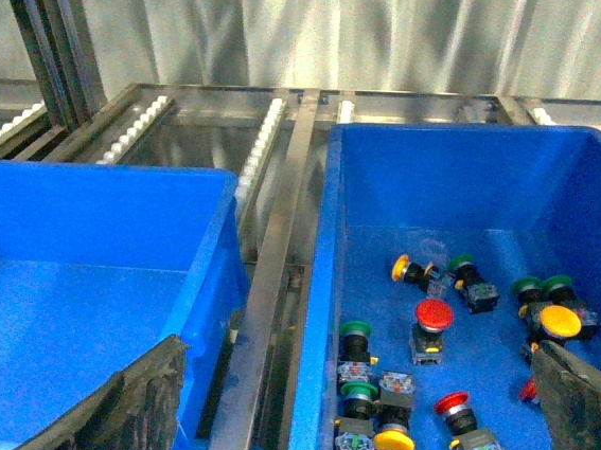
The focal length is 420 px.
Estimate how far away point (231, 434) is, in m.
0.36
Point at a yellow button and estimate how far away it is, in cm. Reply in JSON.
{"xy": [404, 269], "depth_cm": 59.2}
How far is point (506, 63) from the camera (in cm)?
96.6
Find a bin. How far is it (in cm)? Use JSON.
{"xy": [323, 316], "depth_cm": 33.9}
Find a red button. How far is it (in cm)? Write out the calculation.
Location: (434, 313)
Opposite edges: (416, 315), (453, 315)
Apparent span = 453 - 416 = 37 px
Actual span ~ 4.2 cm
Distance = focal length * actual span / apparent span = 420 * 4.2 / 37 = 47.7 cm
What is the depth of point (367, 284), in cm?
59.8
